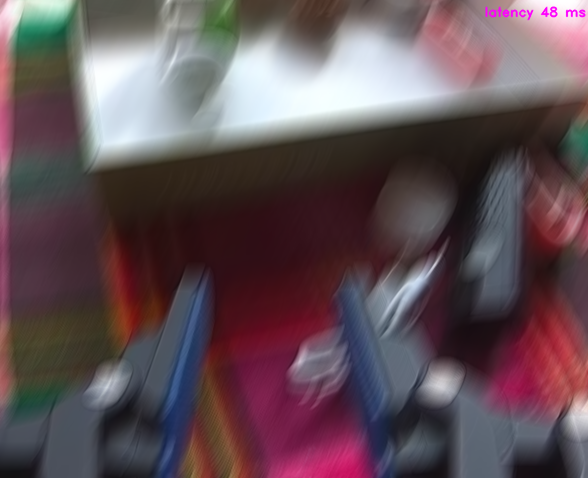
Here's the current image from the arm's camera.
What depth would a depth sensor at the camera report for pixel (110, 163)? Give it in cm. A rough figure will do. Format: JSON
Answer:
{"answer_cm": 13}
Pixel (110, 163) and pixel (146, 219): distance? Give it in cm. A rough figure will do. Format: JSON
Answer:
{"answer_cm": 3}
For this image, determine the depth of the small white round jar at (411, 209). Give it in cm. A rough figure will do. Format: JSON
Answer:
{"answer_cm": 17}
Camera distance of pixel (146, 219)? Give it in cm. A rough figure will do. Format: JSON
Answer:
{"answer_cm": 16}
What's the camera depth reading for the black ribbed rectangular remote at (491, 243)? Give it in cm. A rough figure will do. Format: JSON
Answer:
{"answer_cm": 16}
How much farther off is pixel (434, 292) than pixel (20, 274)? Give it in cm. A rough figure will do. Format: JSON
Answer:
{"answer_cm": 3}
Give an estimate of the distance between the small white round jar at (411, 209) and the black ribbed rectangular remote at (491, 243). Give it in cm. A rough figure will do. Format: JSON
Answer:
{"answer_cm": 3}
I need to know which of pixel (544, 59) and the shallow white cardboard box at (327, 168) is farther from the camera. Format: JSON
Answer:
{"answer": "pixel (544, 59)"}
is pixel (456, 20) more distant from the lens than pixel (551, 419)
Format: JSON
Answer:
{"answer": true}
